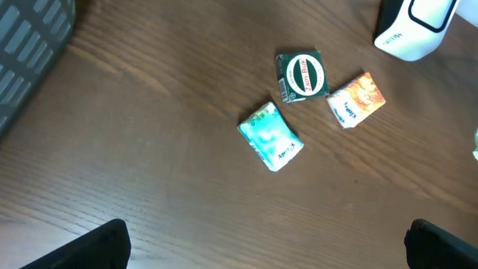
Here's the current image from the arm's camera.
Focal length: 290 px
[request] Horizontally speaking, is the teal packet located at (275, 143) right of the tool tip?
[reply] yes
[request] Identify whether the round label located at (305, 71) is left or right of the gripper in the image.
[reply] right
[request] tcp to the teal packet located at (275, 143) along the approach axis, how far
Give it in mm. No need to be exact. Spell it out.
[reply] two hundred fifty-one millimetres
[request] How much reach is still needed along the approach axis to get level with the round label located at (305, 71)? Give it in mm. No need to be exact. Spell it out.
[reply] three hundred twenty millimetres
